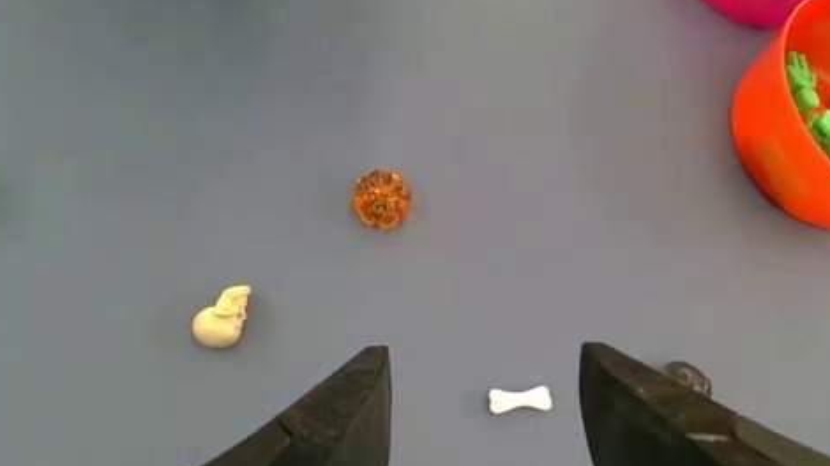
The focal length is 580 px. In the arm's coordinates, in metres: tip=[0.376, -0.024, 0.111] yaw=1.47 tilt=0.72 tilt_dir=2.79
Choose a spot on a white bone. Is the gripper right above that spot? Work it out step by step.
White bone: at (520, 399)
Spot straight below the gripper: (394, 428)
Offset right in the picture ≈ 0.048 m
Offset up in the picture ≈ 0.011 m
Picture right, in the arm's axes = (cos(yaw), sin(yaw)) = (cos(1.47), sin(1.47)) = (0.101, 0.995)
Picture up, in the arm's axes = (-sin(yaw), cos(yaw)) = (-0.995, 0.101)
Move = offset right × picture right + offset up × picture up = 0.048 × (0.101, 0.995) + 0.011 × (-0.995, 0.101) = (-0.006, 0.049) m
New position = tip + move = (0.376, -0.024) + (-0.006, 0.049) = (0.370, 0.025) m
Length of the move = √((-0.006)² + 0.049²) = 0.049 m
Lined up (within 0.02 m)? 0.049 ≥ 0.02, so no
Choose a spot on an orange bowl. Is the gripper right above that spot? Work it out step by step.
Orange bowl: at (776, 135)
Spot straight below the gripper: (394, 428)
Offset right in the picture ≈ 0.167 m
Offset up in the picture ≈ 0.128 m
Picture right, in the arm's axes = (cos(yaw), sin(yaw)) = (cos(1.47), sin(1.47)) = (0.101, 0.995)
Picture up, in the arm's axes = (-sin(yaw), cos(yaw)) = (-0.995, 0.101)
Move = offset right × picture right + offset up × picture up = 0.167 × (0.101, 0.995) + 0.128 × (-0.995, 0.101) = (-0.110, 0.179) m
New position = tip + move = (0.376, -0.024) + (-0.110, 0.179) = (0.266, 0.155) m
Length of the move = √((-0.110)² + 0.179²) = 0.210 m
Lined up (within 0.02 m)? 0.210 ≥ 0.02, so no
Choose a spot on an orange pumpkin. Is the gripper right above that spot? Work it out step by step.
Orange pumpkin: at (380, 196)
Spot straight below the gripper: (394, 428)
Offset right in the picture ≈ -0.009 m
Offset up in the picture ≈ 0.089 m
Picture right, in the arm's axes = (cos(yaw), sin(yaw)) = (cos(1.47), sin(1.47)) = (0.101, 0.995)
Picture up, in the arm's axes = (-sin(yaw), cos(yaw)) = (-0.995, 0.101)
Move = offset right × picture right + offset up × picture up = -0.009 × (0.101, 0.995) + 0.089 × (-0.995, 0.101) = (-0.089, 0.000) m
New position = tip + move = (0.376, -0.024) + (-0.089, 0.000) = (0.287, -0.024) m
Length of the move = √((-0.089)² + 0.000²) = 0.089 m
Lined up (within 0.02 m)? 0.089 ≥ 0.02, so no
